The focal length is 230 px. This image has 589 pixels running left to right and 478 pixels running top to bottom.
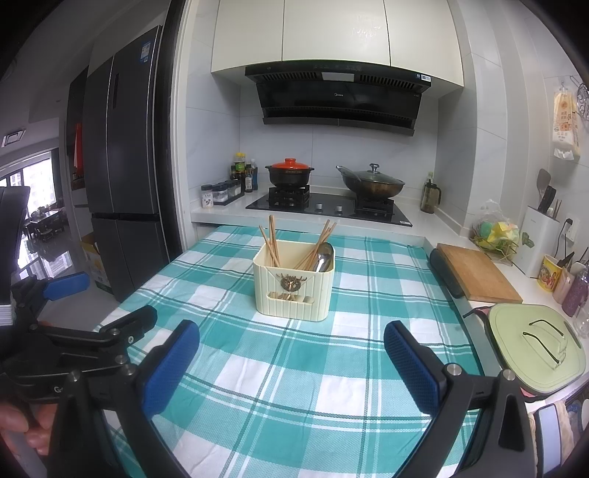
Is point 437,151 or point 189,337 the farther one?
point 437,151

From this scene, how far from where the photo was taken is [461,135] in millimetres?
738

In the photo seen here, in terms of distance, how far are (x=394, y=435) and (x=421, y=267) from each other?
1.872 ft

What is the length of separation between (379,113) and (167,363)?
1.292m

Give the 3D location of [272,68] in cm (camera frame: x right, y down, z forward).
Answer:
(-8.5, -86.0, 78.3)

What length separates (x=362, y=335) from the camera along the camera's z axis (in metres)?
0.421

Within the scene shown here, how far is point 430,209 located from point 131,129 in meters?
1.672

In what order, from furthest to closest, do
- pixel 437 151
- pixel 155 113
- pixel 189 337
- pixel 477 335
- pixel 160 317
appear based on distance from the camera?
1. pixel 437 151
2. pixel 155 113
3. pixel 160 317
4. pixel 477 335
5. pixel 189 337

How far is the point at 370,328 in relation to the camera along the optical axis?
1.444ft

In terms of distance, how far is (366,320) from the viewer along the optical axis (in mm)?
462

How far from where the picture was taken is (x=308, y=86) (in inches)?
37.00

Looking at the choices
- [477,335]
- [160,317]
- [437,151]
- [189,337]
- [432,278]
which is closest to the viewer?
[189,337]

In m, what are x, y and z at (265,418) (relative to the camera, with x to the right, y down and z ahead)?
(-0.037, 0.241, 0.266)

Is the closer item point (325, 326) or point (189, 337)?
point (189, 337)

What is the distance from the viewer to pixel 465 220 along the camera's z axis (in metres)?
0.767

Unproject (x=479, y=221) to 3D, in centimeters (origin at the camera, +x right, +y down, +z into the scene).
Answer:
(81.5, -14.2, 72.0)

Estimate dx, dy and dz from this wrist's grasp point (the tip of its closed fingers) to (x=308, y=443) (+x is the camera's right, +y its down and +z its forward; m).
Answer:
(0.023, 0.225, 0.102)

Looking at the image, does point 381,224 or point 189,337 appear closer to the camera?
point 189,337

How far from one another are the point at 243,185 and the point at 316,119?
0.579 metres

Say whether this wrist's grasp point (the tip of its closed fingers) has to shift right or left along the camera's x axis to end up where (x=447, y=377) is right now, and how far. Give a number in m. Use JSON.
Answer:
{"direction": "right", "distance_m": 0.054}

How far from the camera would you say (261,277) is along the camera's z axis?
43.6 centimetres

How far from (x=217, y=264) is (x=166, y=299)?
0.683 ft

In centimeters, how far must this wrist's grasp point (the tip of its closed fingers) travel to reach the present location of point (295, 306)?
32.9

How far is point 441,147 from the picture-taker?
3.192 feet

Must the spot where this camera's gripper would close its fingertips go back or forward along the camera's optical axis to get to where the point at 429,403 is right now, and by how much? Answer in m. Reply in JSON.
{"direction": "back", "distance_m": 0.074}

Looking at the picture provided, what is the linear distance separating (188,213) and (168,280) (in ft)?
1.574

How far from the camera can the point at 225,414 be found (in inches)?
10.46
